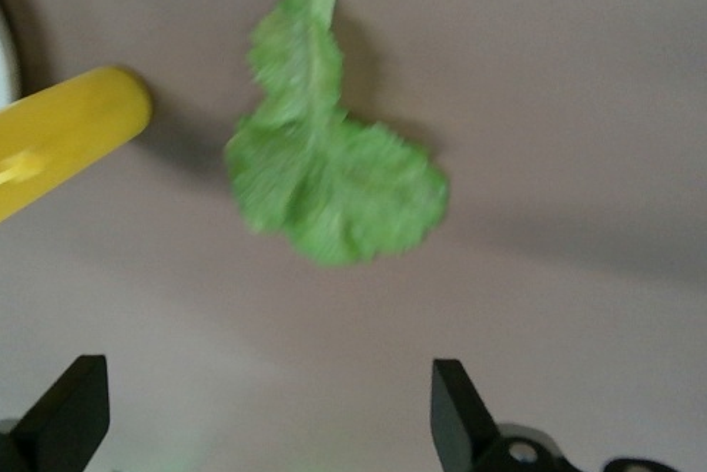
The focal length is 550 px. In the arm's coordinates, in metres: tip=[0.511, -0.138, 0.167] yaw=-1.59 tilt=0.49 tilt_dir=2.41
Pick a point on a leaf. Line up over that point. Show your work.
Leaf: pixel (328, 170)
Where the gripper would land: (379, 160)
Offset right in the picture ≈ -0.029 m
Offset up in the picture ≈ -0.013 m
Picture right, in the arm's axes = (cos(yaw), sin(yaw)) = (cos(-1.59), sin(-1.59)) = (-0.019, -1.000)
Picture up, in the arm's axes = (-sin(yaw), cos(yaw)) = (1.000, -0.019)
Move = offset right × picture right + offset up × picture up = -0.029 × (-0.019, -1.000) + (-0.013) × (1.000, -0.019) = (-0.012, 0.029) m
Goal = tip + move = (0.511, -0.138) + (-0.012, 0.029) = (0.499, -0.109) m
Length of the move = √((-0.012)² + 0.029²) = 0.031 m
Lined up to begin with (within 0.02 m)? 0.031 ≥ 0.02, so no
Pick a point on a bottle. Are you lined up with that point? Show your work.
Bottle: pixel (9, 160)
Where the gripper would land: (379, 160)
Offset right in the picture ≈ -0.153 m
Offset up in the picture ≈ 0.019 m
Picture right, in the arm's axes = (cos(yaw), sin(yaw)) = (cos(-1.59), sin(-1.59)) = (-0.019, -1.000)
Picture up, in the arm's axes = (-sin(yaw), cos(yaw)) = (1.000, -0.019)
Move = offset right × picture right + offset up × picture up = -0.153 × (-0.019, -1.000) + 0.019 × (1.000, -0.019) = (0.022, 0.153) m
Goal = tip + move = (0.511, -0.138) + (0.022, 0.153) = (0.533, 0.015) m
Length of the move = √(0.022² + 0.153²) = 0.155 m
Lined up (within 0.02 m)? 0.155 ≥ 0.02, so no
